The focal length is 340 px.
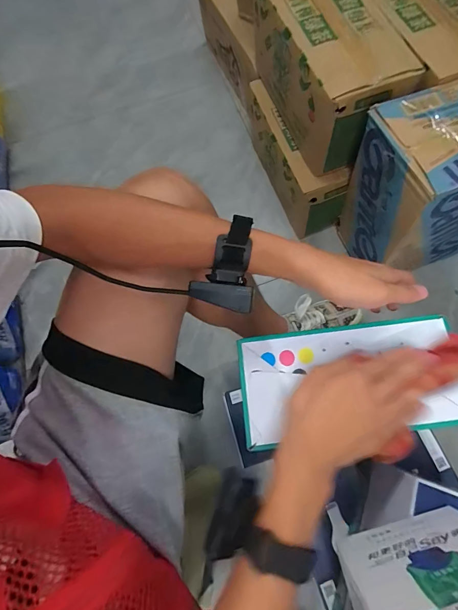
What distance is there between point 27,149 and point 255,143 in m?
0.92

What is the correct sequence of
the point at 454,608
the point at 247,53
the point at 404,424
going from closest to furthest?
the point at 454,608 < the point at 404,424 < the point at 247,53

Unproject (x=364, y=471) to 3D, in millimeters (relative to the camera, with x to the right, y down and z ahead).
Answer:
(217, 262, 546)

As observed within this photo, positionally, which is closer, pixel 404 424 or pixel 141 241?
pixel 141 241

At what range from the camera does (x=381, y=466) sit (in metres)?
0.53

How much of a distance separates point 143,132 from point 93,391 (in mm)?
1154

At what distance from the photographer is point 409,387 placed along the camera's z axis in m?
0.38

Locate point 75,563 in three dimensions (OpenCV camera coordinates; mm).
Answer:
(-126, 213, 318)

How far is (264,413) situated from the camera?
0.41 meters

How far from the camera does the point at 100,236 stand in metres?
0.33

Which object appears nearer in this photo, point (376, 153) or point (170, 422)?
point (170, 422)

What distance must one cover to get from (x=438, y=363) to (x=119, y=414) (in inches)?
15.02

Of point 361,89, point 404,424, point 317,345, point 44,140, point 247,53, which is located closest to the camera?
point 404,424

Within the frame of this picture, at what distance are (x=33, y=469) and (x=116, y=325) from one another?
165mm

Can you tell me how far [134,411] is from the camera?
0.43 meters

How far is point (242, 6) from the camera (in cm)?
83.5

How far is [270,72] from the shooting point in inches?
27.12

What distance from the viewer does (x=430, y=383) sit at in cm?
38.3

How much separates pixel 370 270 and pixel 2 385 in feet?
2.77

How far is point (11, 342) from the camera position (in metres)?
0.89

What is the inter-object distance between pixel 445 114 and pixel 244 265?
1.512 feet

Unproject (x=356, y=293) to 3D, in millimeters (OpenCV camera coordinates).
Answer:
(133, -13, 338)

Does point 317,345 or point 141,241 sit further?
point 317,345
